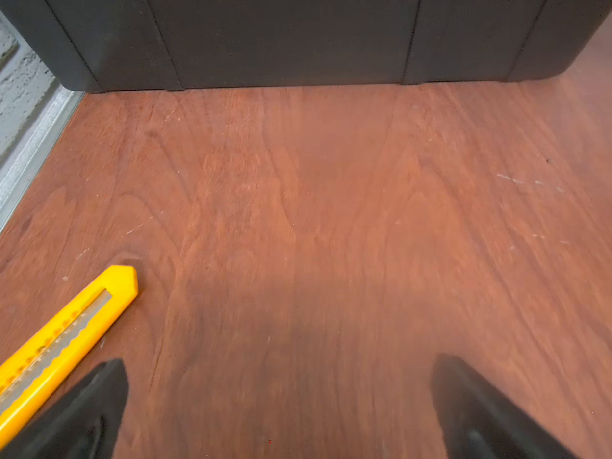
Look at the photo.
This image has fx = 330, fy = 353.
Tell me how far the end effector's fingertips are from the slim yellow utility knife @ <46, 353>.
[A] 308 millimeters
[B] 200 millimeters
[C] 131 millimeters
[C]
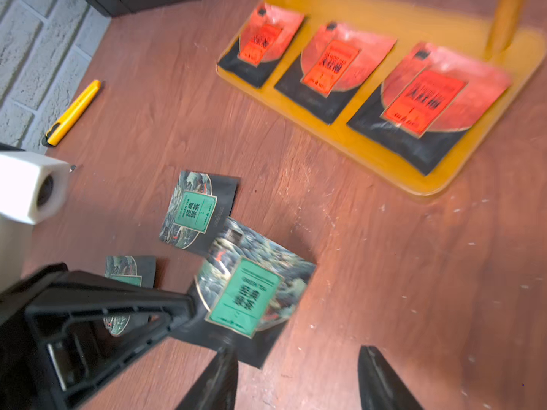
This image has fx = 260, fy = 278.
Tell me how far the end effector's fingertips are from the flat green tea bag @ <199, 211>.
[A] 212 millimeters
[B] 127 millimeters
[A]
